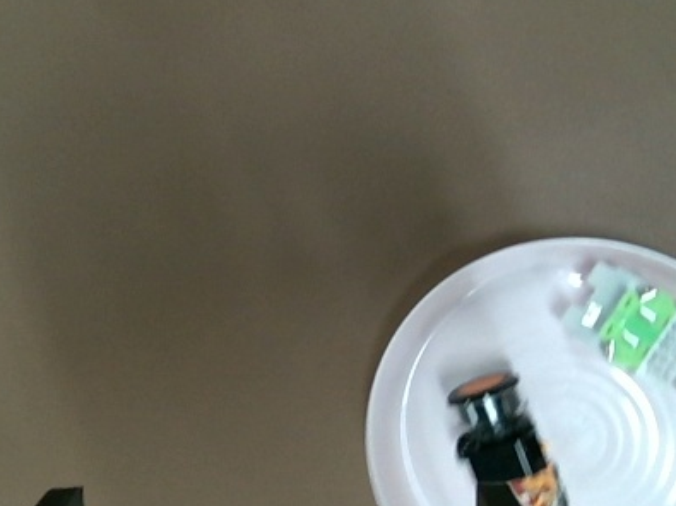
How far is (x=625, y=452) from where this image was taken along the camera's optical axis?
11.74 inches

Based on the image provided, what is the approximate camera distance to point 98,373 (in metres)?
0.374

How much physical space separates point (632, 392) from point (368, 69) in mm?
198

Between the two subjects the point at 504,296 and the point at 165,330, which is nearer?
the point at 504,296

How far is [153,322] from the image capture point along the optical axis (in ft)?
1.198

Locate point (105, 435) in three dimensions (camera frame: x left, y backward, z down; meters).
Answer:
(0.132, -0.372, 0.104)

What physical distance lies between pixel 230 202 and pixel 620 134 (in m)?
0.195

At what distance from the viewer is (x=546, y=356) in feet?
1.008

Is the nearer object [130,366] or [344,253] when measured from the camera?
[344,253]

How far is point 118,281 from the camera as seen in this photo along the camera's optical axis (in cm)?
37.1

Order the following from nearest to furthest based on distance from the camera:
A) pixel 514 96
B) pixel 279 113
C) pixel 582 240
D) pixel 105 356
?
1. pixel 582 240
2. pixel 514 96
3. pixel 279 113
4. pixel 105 356

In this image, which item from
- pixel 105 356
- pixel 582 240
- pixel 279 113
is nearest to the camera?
pixel 582 240

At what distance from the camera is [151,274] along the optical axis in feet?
1.199

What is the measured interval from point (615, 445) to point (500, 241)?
105 millimetres

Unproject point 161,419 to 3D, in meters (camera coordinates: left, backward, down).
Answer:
(0.098, -0.363, 0.092)

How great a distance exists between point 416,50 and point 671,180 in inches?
5.26

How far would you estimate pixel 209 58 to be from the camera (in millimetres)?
357

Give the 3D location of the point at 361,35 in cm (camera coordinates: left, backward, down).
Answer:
(-1.2, -33.6, -11.1)

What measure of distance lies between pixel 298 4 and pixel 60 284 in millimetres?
207

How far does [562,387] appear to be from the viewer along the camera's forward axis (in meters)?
0.306

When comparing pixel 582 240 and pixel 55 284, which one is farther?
pixel 55 284

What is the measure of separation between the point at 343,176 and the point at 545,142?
0.099 m

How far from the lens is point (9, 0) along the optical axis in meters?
0.390
